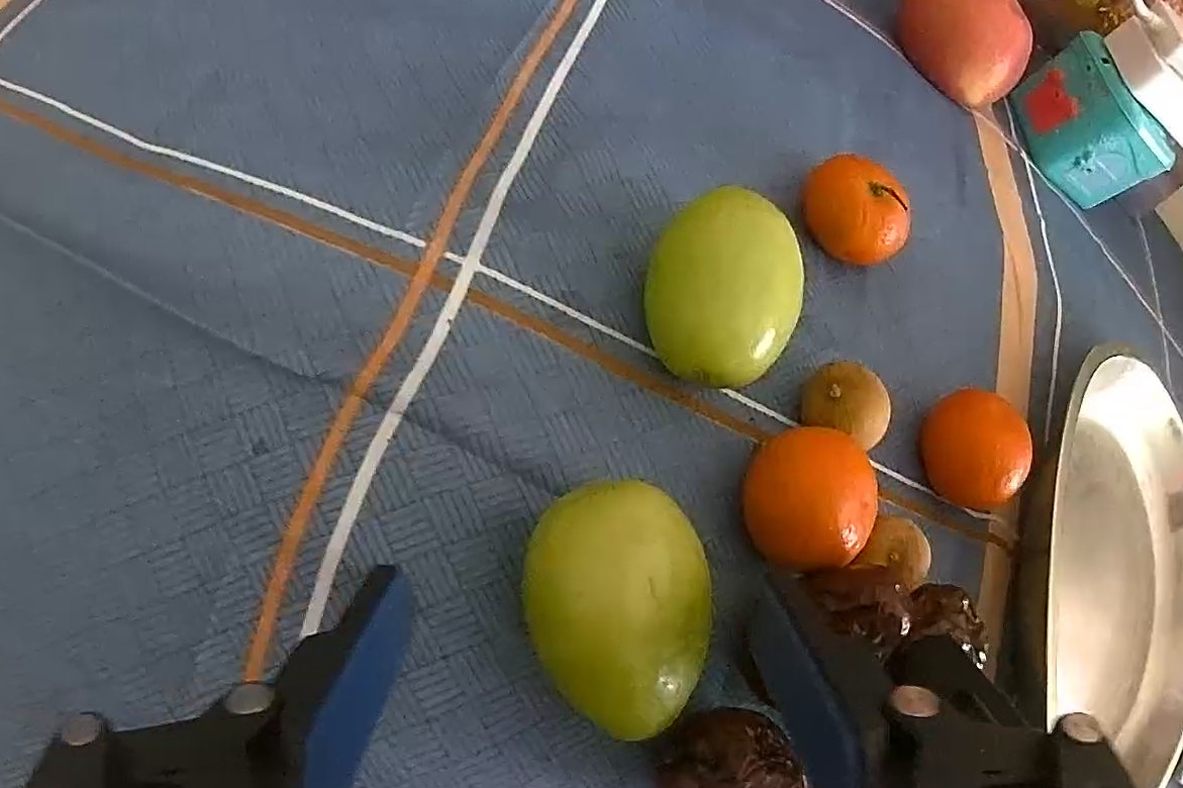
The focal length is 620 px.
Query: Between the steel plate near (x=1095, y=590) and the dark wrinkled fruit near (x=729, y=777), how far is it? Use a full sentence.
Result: Taking depth into account, the dark wrinkled fruit near (x=729, y=777) and the steel plate near (x=1095, y=590) are 231 mm apart.
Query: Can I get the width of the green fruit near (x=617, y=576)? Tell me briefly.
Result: The green fruit near (x=617, y=576) is roughly 37 mm across.
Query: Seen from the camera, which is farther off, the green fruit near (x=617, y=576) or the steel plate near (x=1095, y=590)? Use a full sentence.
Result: Measured from the camera, the farther of the green fruit near (x=617, y=576) and the steel plate near (x=1095, y=590) is the steel plate.
